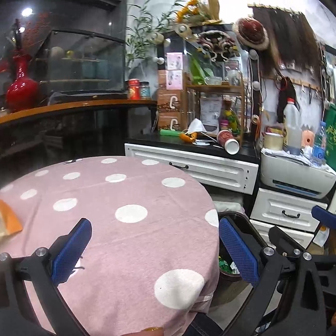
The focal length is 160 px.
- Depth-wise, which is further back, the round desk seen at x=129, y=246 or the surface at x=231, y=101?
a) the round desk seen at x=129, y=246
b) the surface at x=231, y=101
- b) the surface at x=231, y=101
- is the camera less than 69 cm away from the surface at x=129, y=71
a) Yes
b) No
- b) No
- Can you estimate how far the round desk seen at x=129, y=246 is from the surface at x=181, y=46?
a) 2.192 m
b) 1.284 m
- b) 1.284 m
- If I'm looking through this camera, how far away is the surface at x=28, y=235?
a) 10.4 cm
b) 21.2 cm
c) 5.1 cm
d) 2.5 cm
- b) 21.2 cm
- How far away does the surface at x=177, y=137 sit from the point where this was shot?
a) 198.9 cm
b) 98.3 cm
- b) 98.3 cm
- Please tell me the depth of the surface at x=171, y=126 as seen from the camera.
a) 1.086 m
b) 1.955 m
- a) 1.086 m
